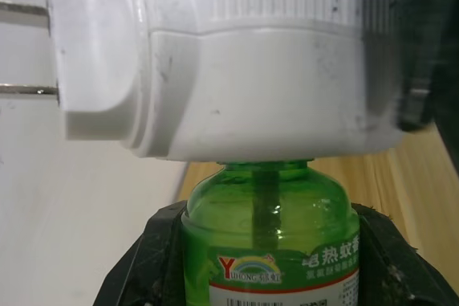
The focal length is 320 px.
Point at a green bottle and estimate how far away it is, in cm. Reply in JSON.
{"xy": [289, 304], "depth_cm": 6.4}
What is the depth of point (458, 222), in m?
0.265
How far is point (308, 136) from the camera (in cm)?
5.3
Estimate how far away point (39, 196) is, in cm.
21.8
